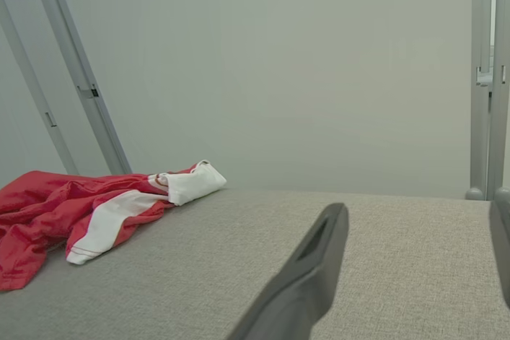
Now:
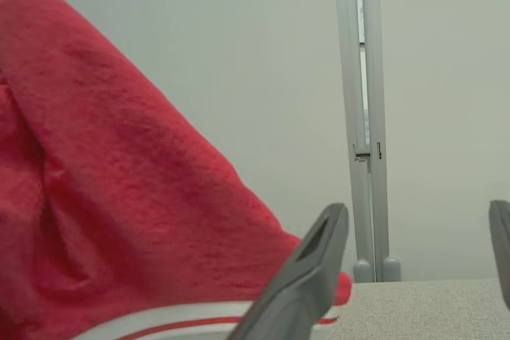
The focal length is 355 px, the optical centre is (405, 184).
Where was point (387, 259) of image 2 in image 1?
[500, 189]
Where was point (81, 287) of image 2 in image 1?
moved
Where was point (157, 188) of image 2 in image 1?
moved
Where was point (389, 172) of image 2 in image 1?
out of view
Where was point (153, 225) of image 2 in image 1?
moved
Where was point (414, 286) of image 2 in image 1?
out of view
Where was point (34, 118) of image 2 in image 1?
moved
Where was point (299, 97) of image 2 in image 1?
[424, 18]
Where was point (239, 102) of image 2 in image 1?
[366, 26]
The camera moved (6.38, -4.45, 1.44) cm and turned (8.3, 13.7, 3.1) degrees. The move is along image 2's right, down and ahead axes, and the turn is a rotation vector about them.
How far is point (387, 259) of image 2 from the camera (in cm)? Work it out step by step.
In image 1: (500, 189)
Lens distortion: small
Corrected for the turn = (500, 189) rotated by (-8.3, -13.7, -3.1) degrees = (415, 237)
Shift in x = 415 − 387 = 28 px
Pixels from centre = 415 − 405 = 10 px
Depth = (focal length × move right − pixels from centre × move ahead) ÷ shift = (355 × 6.38 − 10 × 1.44) ÷ 28 = (2264.9 − 14.4) ÷ 28 = 2250.5 ÷ 28 = 80.4 cm
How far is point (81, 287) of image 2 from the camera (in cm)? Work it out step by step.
In image 1: it moved, so can't triangulate
Depth ≈ 16.0 cm
